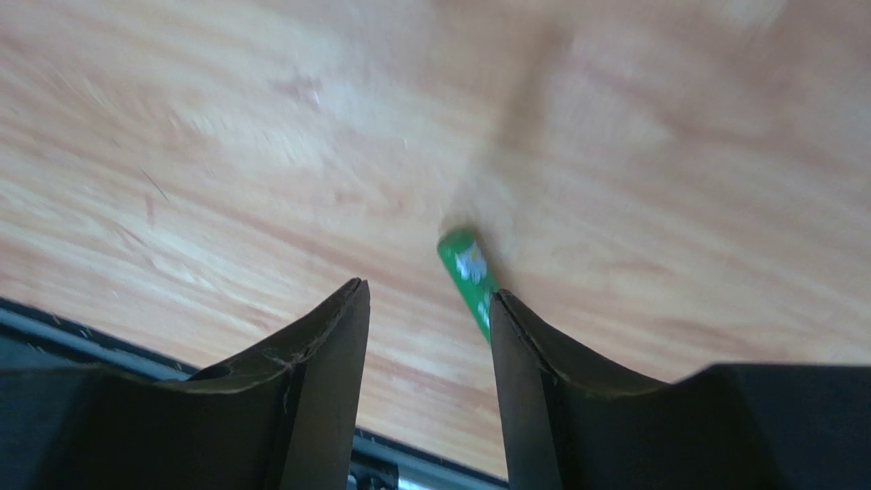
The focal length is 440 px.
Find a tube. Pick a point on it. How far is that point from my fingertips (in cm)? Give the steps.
Where the fingertips would meet: at (427, 294), depth ≈ 14.9 cm
Tube: at (468, 273), depth ≈ 20.7 cm
Ahead = object depth - fingertip depth = 20.7 - 14.9 = 5.8 cm
Right of the fingertips ≈ 1.9 cm
Down from the fingertips ≈ -0.3 cm
Straight-line distance = √(ahead² + right² + down²) = √(5.8² + 1.9² + (-0.3)²) = 6.1 cm
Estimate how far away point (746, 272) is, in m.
0.206
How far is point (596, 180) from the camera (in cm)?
19.4
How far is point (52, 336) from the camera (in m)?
0.299
